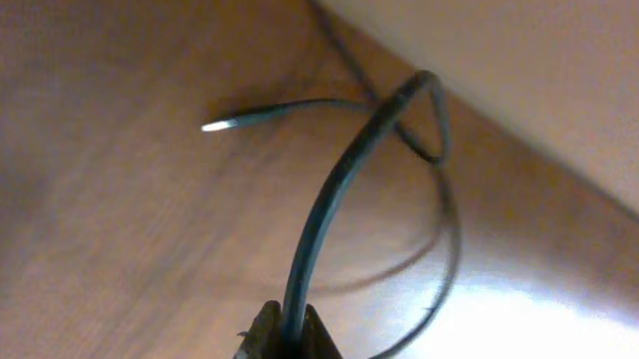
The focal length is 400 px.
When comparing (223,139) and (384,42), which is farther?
(384,42)

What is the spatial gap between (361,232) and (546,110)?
0.455 ft

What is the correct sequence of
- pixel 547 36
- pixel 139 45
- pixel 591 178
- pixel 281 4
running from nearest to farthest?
pixel 547 36 → pixel 139 45 → pixel 281 4 → pixel 591 178

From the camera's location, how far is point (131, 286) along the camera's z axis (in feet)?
0.740

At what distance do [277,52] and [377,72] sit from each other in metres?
0.069

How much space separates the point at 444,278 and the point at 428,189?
0.060 meters

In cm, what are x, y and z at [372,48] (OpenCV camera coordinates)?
(3.6, -9.1, 27.7)

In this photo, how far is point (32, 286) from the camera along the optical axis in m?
0.214

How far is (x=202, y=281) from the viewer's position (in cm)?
23.4

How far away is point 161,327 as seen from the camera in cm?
22.6

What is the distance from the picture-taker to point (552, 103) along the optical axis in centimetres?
25.0

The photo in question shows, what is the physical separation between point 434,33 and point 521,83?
6.1cm

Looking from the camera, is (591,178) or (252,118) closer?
(252,118)

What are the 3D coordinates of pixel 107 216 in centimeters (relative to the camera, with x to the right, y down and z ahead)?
(-12.6, 2.2, 22.7)

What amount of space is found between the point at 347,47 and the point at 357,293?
6.46 inches

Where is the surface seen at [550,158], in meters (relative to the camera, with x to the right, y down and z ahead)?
(0.165, -0.015, 0.296)

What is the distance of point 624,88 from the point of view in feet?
0.696

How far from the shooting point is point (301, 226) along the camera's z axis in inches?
9.89

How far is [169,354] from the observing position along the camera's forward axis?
0.740 ft

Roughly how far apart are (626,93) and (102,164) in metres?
0.291

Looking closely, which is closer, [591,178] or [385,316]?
[385,316]

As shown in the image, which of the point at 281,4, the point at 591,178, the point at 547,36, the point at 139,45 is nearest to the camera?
the point at 547,36

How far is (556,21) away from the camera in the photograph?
0.652 ft
